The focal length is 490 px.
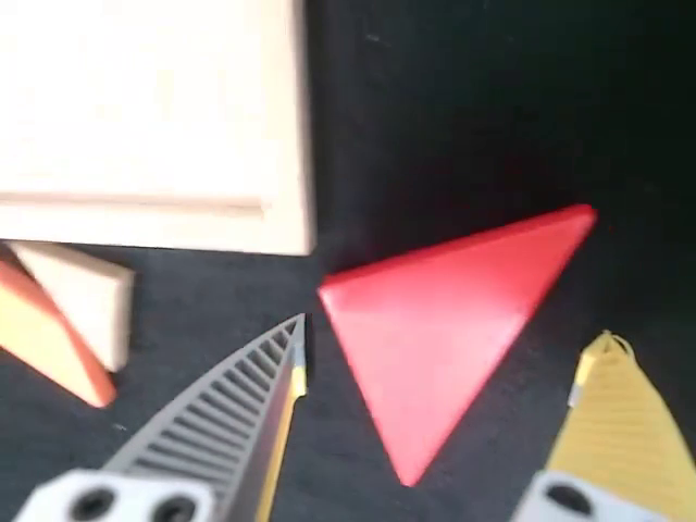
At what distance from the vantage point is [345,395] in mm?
155

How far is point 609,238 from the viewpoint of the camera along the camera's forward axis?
0.12 metres

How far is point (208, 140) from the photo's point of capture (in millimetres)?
130

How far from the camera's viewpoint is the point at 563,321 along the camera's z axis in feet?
0.42

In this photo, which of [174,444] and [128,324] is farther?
[128,324]

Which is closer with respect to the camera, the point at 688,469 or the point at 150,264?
the point at 688,469

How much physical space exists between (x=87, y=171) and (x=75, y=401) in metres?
0.10

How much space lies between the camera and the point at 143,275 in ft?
0.51

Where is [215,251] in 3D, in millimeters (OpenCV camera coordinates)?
(-35, -1, 145)

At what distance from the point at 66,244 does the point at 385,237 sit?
0.10 metres

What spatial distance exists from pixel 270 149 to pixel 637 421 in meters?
0.10

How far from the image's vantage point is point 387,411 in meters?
0.14

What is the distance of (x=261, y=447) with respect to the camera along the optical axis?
0.09m

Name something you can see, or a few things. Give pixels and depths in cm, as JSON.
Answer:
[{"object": "square wooden tray", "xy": [285, 163], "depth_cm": 12.1}, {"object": "red triangle", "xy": [457, 287], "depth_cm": 12.5}, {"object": "black table", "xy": [489, 109], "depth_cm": 11.2}]

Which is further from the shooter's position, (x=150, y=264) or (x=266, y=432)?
(x=150, y=264)

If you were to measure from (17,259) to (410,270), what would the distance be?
12.7 centimetres

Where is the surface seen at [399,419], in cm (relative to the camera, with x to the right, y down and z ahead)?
(1.8, 4.8, 14.4)

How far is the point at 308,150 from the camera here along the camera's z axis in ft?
0.41
